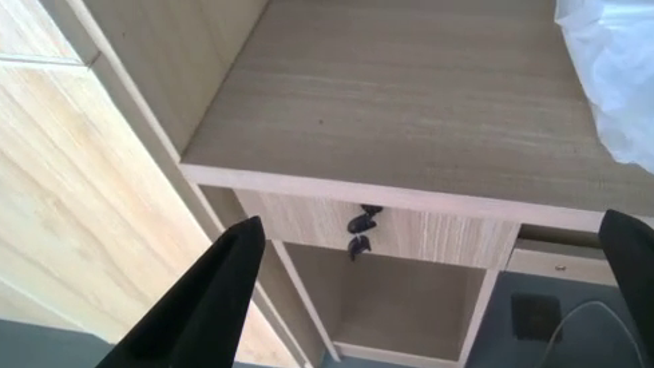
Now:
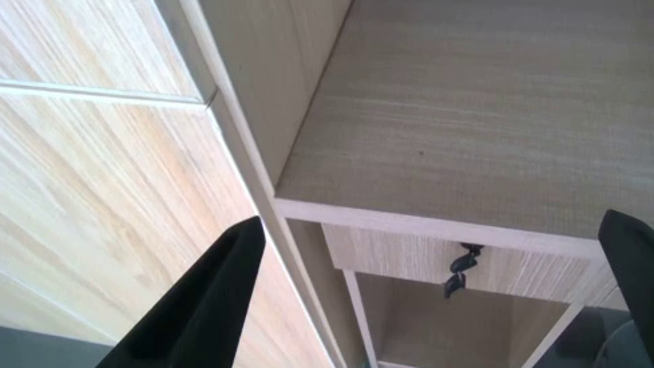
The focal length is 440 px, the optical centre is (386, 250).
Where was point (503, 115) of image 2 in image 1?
[403, 87]
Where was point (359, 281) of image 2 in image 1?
[289, 253]
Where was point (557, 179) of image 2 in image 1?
[444, 143]
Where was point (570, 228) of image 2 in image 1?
[449, 185]
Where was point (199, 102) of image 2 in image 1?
[80, 63]
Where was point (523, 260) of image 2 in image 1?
[422, 222]
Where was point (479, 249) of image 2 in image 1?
[378, 210]
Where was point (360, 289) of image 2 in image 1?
[293, 261]
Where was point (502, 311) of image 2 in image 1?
[456, 293]
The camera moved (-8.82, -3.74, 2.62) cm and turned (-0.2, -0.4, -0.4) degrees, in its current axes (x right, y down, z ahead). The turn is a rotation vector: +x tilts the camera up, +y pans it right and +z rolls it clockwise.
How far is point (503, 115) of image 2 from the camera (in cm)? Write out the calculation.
In image 1: (403, 87)
Lens distortion: small
With the camera's turn undone = (403, 87) rotated by (0.2, 0.4, 0.4) degrees = (407, 85)
Parallax in x = 407 - 503 = -96 px
Pixels from centre = 407 - 386 = 21 px
Depth = (focal length × move right - pixels from centre × move ahead) / parallax = (440 × (-8.82) - 21 × 2.62) / (-96) = (-3880.8 - 55.02) / (-96) = -3935.82 / (-96) = 41.0 cm
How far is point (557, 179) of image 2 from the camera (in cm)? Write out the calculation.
In image 1: (444, 143)
Lens distortion: small
With the camera's turn undone = (444, 143) rotated by (0.2, 0.4, 0.4) degrees = (448, 142)
Parallax in x = 448 - 557 = -109 px
Pixels from centre = 448 - 386 = 62 px
Depth = (focal length × move right - pixels from centre × move ahead) / parallax = (440 × (-8.82) - 62 × 2.62) / (-109) = (-3880.8 - 162.44) / (-109) = -4043.24 / (-109) = 37.1 cm
